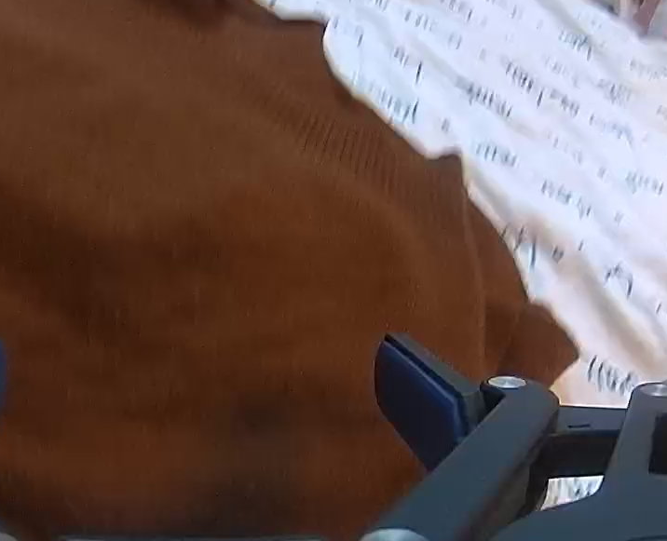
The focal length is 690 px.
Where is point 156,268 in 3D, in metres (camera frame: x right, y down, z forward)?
(-0.055, 0.000, 0.211)

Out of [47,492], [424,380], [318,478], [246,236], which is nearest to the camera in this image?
[424,380]

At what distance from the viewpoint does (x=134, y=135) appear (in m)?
0.240

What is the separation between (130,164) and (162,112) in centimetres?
3.6

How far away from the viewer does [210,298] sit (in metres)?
0.214

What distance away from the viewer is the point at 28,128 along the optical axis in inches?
8.45

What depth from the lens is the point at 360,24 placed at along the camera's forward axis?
424 millimetres

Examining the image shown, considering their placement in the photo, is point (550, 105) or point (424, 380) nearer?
point (424, 380)

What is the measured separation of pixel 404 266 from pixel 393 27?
0.826ft

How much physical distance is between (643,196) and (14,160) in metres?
0.380

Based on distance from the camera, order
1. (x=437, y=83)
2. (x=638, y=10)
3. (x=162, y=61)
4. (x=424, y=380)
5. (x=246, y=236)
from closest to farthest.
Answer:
(x=424, y=380)
(x=246, y=236)
(x=162, y=61)
(x=437, y=83)
(x=638, y=10)

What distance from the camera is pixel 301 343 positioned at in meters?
0.218

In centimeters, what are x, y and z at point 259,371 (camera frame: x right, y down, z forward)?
(-2.1, 3.0, 20.5)

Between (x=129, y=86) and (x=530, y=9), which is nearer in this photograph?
(x=129, y=86)

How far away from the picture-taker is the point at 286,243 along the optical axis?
24.2cm

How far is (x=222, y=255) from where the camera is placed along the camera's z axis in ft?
0.742

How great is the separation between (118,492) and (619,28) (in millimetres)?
666

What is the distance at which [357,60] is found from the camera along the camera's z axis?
38.8 centimetres

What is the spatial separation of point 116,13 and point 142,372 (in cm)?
18.8

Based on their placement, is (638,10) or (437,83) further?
(638,10)

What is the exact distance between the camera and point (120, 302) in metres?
0.197

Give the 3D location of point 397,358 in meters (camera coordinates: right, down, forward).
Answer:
(0.012, 0.016, 0.128)

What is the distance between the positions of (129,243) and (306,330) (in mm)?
62
